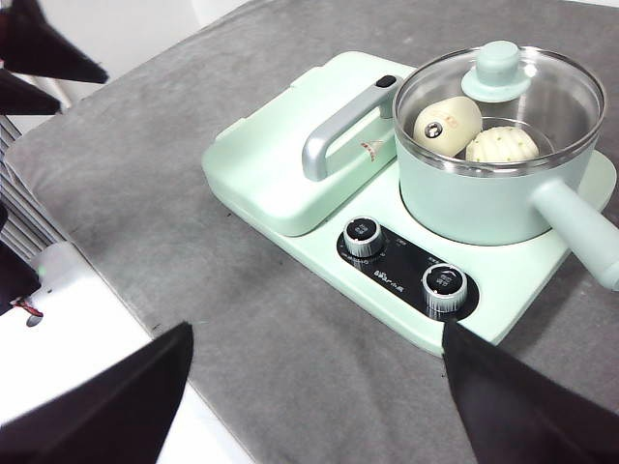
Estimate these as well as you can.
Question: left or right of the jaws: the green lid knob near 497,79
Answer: Right.

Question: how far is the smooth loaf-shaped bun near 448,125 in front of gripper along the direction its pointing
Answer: 262 millimetres.

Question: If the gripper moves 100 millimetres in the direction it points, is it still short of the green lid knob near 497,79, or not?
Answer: Yes.

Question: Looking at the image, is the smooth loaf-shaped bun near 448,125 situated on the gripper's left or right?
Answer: Right.

